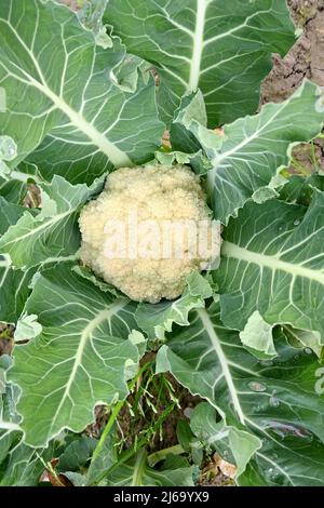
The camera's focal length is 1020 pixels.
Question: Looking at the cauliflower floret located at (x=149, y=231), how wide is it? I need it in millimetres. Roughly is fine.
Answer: About 149mm, judging by the image.

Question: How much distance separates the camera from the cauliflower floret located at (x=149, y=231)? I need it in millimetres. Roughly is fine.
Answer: Depth: 1113mm.

